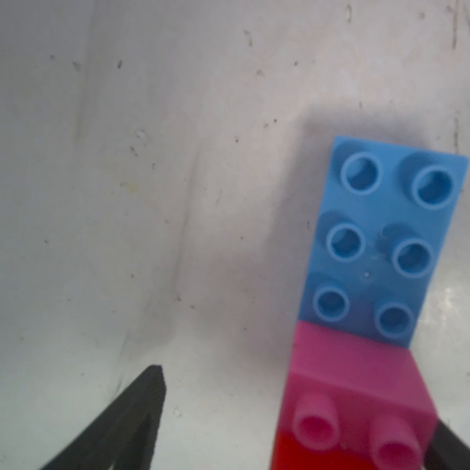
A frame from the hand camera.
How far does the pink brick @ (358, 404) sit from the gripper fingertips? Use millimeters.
42 millimeters.

